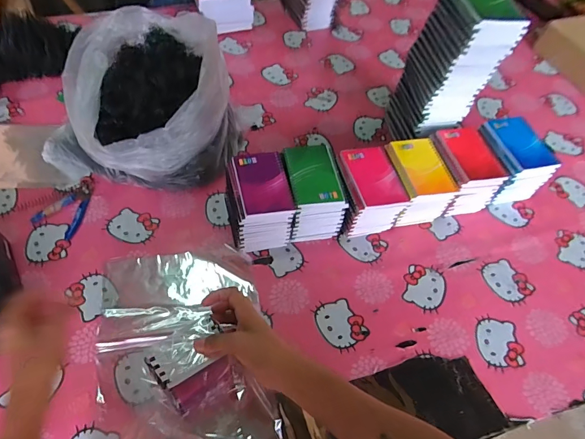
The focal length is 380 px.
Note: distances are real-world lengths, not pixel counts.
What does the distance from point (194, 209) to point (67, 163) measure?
0.957 ft

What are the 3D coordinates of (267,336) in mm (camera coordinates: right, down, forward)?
(-30, 132, 412)

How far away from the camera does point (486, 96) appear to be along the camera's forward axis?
107.1 centimetres

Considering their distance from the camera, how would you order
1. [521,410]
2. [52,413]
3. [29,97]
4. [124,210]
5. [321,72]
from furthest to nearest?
[321,72] → [29,97] → [124,210] → [521,410] → [52,413]

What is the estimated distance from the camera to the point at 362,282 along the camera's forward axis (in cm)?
67.3

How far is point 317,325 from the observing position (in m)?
0.62

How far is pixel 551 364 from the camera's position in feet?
2.10

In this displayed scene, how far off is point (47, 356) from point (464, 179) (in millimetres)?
700

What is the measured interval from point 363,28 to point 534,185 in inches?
26.83

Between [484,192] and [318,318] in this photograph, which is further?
[484,192]

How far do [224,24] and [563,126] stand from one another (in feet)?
2.92

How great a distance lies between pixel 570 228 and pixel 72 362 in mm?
951

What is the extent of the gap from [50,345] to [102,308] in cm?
18.9

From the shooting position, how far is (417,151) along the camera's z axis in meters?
0.76

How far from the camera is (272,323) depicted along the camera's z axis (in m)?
0.61

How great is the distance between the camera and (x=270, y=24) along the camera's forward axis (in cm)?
115.8

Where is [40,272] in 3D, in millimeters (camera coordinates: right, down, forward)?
(-429, 91, 602)

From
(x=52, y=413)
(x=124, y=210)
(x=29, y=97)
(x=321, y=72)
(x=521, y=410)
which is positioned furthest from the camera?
(x=321, y=72)

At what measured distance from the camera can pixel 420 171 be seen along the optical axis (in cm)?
75.7

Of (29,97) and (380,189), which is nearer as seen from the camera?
(380,189)

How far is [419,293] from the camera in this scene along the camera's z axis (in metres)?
0.68

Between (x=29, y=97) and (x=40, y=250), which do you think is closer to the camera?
(x=40, y=250)

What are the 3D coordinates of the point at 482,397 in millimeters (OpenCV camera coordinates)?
(286, 275, 588)
